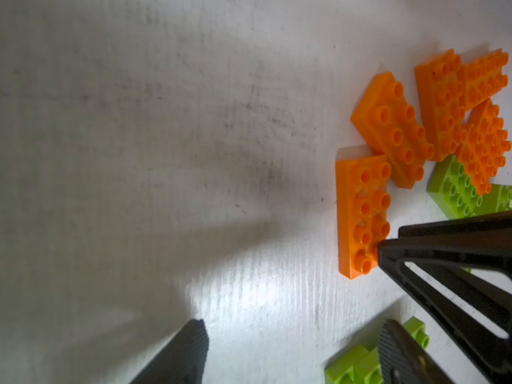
The breadth of the orange brick at column 389, row 128 is about 3 centimeters.
Of the orange brick at column 389, row 128 and the small green square brick at column 450, row 189, the one in front from the camera's view is the orange brick.
